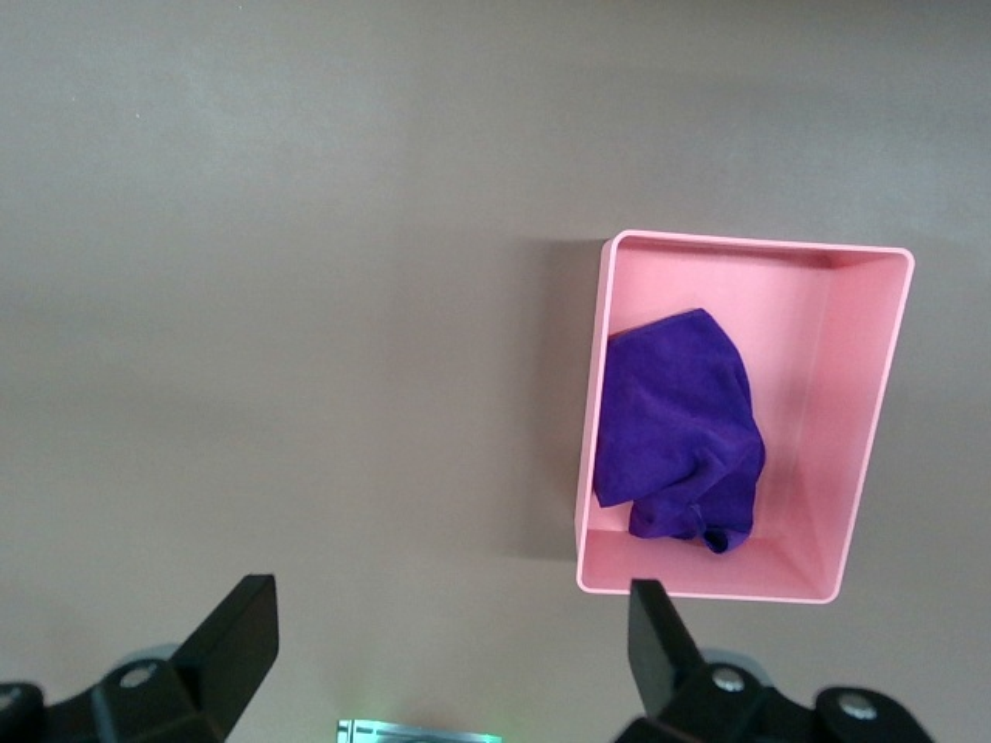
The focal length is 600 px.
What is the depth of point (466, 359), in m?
0.590
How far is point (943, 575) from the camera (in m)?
0.648
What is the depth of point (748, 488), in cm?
60.8
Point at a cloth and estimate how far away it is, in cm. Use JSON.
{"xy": [683, 426], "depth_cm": 58.4}
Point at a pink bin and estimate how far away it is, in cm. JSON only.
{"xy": [593, 418], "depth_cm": 51.9}
